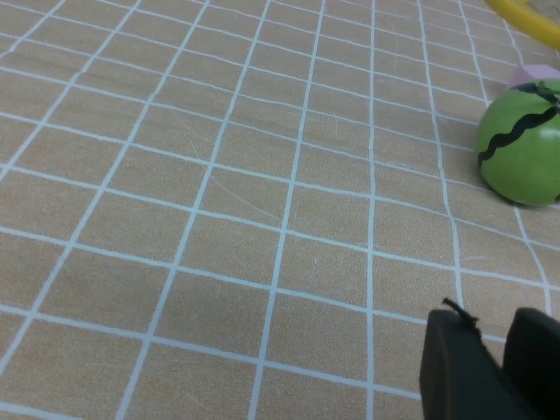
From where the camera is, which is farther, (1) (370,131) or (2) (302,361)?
(1) (370,131)

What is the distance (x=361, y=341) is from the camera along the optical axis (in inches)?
9.55

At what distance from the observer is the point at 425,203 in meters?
0.32

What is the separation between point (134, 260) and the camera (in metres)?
0.25

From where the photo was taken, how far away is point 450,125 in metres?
0.39

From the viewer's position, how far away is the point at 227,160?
0.31 metres

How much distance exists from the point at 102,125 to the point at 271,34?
179 millimetres

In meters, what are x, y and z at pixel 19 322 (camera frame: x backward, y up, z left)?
(-0.215, -0.046, 0.106)

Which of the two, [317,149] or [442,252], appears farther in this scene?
[317,149]

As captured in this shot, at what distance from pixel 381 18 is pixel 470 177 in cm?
21.5

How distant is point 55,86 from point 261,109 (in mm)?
127

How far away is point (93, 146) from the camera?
293mm

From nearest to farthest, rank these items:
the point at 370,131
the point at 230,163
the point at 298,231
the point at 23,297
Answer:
1. the point at 23,297
2. the point at 298,231
3. the point at 230,163
4. the point at 370,131

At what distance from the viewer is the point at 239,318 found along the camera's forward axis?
237mm

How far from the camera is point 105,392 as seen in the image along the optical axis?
0.20m

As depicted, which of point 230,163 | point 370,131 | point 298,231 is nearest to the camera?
point 298,231

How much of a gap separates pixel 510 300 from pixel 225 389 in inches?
6.28

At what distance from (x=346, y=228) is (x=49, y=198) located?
0.15 metres

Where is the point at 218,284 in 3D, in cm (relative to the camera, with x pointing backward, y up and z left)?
(-24.7, -3.5, 2.9)

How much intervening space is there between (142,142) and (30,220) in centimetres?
7.9

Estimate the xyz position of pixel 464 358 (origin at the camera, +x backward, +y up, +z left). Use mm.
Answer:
(-90, -25, -31)

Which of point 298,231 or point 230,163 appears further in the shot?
point 230,163

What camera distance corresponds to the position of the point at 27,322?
0.22m
